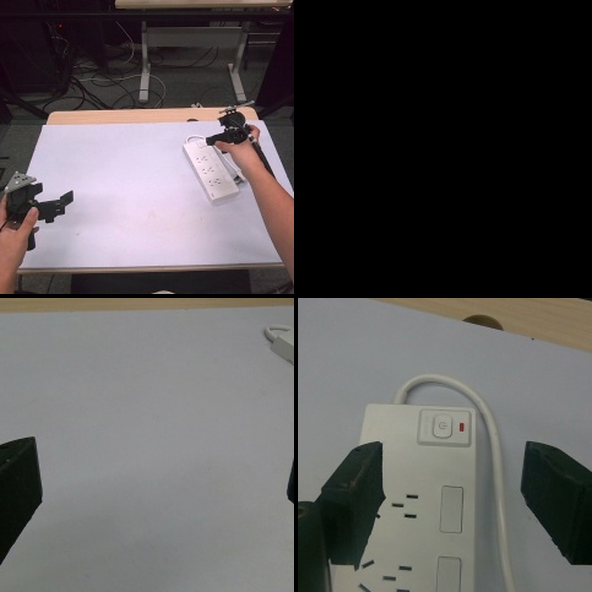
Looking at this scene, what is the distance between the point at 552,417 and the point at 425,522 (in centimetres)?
13.8

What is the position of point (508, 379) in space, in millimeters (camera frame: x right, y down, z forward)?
(56, -59, 242)

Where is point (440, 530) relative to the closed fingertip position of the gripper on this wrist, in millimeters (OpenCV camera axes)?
(-5, 48, 57)

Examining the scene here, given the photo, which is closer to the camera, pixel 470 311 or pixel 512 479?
pixel 512 479

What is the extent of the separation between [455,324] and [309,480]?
0.20m

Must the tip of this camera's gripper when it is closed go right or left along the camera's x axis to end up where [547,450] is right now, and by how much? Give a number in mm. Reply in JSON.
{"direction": "right", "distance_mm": 33}

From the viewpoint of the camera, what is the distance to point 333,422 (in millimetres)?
225

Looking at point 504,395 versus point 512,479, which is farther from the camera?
point 504,395

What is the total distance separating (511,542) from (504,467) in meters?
0.06

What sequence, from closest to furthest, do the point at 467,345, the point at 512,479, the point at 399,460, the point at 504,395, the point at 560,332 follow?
the point at 399,460
the point at 512,479
the point at 504,395
the point at 467,345
the point at 560,332

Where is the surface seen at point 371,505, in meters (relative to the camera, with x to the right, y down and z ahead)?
(-0.023, 0.019, 0.082)

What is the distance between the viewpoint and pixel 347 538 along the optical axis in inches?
2.70

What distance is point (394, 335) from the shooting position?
10.30 inches

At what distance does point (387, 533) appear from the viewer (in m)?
0.17

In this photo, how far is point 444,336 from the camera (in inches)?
10.26

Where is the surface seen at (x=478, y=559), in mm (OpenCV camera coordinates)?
(23, 80, 186)

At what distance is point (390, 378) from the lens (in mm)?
242

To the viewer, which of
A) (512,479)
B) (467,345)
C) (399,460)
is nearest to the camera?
(399,460)

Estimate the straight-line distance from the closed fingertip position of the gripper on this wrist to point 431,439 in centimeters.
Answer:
8.1

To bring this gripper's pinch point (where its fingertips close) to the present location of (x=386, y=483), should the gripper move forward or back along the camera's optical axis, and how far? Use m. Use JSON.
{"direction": "forward", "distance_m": 0.068}

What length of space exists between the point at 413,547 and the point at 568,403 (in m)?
0.17

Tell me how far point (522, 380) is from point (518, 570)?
0.510ft

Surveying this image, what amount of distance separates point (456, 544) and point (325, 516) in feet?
0.38

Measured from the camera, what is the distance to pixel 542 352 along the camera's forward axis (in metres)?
0.25

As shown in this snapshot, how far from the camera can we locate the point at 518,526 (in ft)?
0.64

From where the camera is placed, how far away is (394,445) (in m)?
0.19
